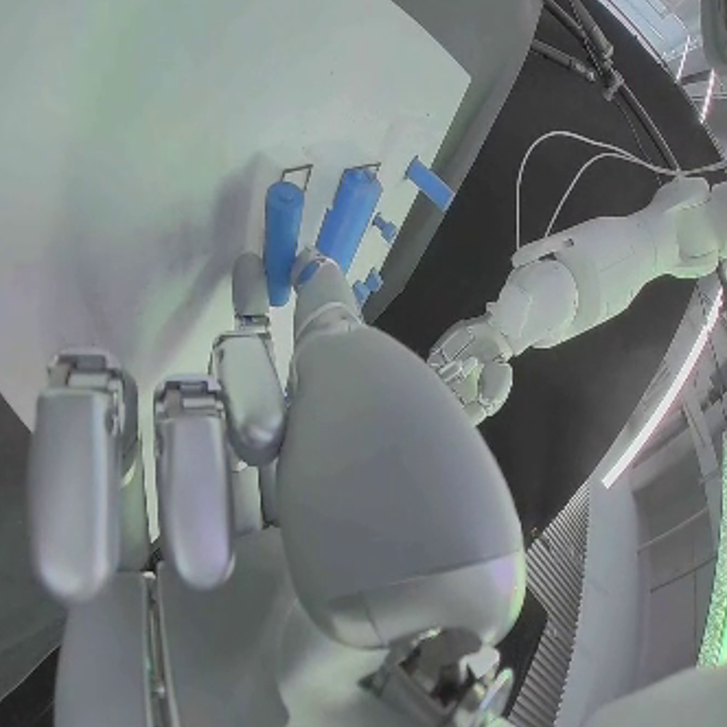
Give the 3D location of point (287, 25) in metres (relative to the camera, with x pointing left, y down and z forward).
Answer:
(0.021, -0.092, 0.072)

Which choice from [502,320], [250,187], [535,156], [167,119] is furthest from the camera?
[535,156]

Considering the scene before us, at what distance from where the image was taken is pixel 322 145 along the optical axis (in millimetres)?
131

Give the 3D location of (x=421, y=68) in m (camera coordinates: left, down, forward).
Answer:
(-0.047, -0.159, 0.163)

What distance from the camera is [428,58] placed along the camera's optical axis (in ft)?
0.531

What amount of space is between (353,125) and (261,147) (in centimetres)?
6.7

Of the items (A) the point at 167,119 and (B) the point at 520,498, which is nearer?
(A) the point at 167,119

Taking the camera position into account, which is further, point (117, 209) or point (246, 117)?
point (246, 117)

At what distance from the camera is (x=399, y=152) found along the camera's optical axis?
214 mm

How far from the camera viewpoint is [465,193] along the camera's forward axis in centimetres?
70.5

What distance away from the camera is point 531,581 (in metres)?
1.123

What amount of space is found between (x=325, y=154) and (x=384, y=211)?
12.7 cm

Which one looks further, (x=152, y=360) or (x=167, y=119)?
(x=152, y=360)

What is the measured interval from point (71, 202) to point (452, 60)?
0.273m

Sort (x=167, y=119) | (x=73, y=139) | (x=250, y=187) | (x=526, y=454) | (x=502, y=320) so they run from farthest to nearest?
1. (x=526, y=454)
2. (x=502, y=320)
3. (x=250, y=187)
4. (x=167, y=119)
5. (x=73, y=139)

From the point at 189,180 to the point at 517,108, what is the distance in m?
0.761

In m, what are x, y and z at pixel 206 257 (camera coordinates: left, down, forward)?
(0.066, -0.036, 0.110)

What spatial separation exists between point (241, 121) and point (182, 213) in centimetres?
3.4

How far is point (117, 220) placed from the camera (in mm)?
63

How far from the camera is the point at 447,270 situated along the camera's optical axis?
0.826 meters

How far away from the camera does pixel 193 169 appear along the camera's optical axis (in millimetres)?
79

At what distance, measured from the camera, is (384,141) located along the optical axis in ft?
0.596

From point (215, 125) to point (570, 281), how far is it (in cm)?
39.9
